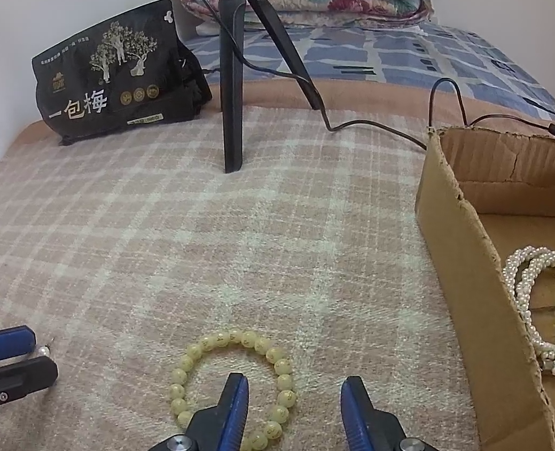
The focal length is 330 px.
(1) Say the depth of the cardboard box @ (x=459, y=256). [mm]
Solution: 128 mm.
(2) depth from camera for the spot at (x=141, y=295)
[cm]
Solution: 18.0 cm.
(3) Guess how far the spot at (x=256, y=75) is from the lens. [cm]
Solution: 49.9 cm.
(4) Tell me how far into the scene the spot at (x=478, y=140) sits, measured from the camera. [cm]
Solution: 16.6 cm.
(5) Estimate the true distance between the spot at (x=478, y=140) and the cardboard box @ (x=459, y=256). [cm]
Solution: 8.6 cm.
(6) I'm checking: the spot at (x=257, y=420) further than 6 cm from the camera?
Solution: Yes.
